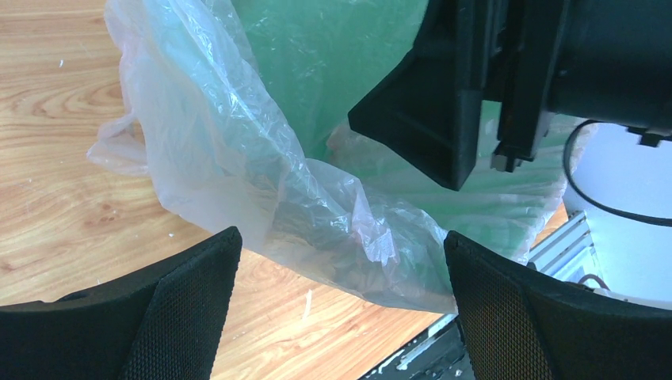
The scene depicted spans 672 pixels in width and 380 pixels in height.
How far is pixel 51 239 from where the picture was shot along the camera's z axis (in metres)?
0.28

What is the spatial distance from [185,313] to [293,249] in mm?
45

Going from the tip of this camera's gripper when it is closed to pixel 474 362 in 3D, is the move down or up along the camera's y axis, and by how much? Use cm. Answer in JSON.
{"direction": "down", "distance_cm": 3.9}

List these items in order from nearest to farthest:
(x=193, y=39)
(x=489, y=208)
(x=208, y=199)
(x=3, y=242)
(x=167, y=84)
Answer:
(x=193, y=39), (x=167, y=84), (x=208, y=199), (x=489, y=208), (x=3, y=242)

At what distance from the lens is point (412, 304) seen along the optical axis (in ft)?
0.45

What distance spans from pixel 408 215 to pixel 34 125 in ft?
1.04

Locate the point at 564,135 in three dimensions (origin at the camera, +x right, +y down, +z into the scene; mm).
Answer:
(126, -33, 192)

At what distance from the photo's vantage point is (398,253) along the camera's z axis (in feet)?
0.42

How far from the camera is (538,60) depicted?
110mm

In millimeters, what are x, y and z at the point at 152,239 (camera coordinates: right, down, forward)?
(-175, 42, 313)

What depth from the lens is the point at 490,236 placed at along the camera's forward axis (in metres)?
0.17

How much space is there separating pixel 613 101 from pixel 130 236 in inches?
13.65

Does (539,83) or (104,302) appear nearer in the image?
(104,302)

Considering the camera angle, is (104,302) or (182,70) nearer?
(104,302)

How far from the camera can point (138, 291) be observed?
0.08 metres

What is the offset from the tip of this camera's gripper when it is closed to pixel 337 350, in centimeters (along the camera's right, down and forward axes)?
(-0.5, 16.3, 24.5)

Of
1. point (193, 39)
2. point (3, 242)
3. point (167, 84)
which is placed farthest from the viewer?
point (3, 242)

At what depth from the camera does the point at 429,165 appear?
0.17 m

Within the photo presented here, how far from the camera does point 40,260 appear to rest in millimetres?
272

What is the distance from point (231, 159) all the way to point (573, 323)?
0.346 ft

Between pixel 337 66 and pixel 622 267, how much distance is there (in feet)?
2.37

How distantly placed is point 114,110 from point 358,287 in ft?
0.97

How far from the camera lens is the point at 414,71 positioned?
5.70 inches

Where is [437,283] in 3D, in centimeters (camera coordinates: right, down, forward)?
(3.8, 3.6, 13.7)

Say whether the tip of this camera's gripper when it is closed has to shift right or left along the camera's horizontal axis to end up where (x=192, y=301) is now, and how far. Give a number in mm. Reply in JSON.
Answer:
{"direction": "left", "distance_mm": 45}

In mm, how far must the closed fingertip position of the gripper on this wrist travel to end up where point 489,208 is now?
87

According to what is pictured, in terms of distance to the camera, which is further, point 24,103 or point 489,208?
point 24,103
